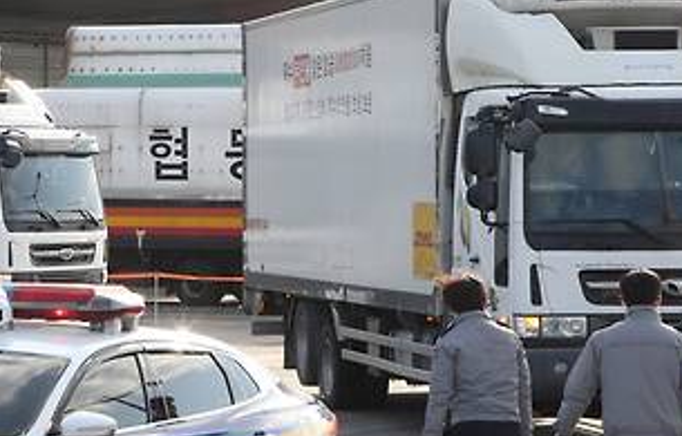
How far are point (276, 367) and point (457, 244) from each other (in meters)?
10.4

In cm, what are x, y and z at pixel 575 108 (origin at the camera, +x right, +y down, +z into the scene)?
(171, -80, 1860)

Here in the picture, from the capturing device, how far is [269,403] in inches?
504

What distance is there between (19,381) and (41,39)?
4605 cm

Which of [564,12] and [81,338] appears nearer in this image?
[81,338]

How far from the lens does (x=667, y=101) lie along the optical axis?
18.7 metres

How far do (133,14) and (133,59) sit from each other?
1381 cm

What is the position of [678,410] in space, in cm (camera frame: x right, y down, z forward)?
(159, 91, 1205)

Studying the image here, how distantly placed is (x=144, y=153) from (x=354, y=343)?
61.7ft

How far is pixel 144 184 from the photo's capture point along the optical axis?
41.0 m

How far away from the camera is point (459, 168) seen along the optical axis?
19.3m

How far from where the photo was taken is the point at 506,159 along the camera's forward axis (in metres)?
18.7

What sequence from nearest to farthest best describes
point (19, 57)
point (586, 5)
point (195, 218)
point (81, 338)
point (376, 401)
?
point (81, 338) < point (586, 5) < point (376, 401) < point (195, 218) < point (19, 57)

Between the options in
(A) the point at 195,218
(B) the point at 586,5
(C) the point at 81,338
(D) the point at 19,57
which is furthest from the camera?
(D) the point at 19,57

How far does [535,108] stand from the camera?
60.8 feet

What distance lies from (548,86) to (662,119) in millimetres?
930

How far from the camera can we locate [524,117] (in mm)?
18491

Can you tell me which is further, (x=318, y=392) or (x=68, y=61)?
(x=68, y=61)

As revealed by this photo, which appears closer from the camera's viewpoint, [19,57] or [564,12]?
[564,12]

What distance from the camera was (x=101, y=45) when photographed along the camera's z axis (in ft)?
137

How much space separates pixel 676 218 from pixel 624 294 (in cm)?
641

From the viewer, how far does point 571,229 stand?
60.5 feet

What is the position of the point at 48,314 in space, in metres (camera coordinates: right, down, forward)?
(-1.43, 0.47, 12.37)
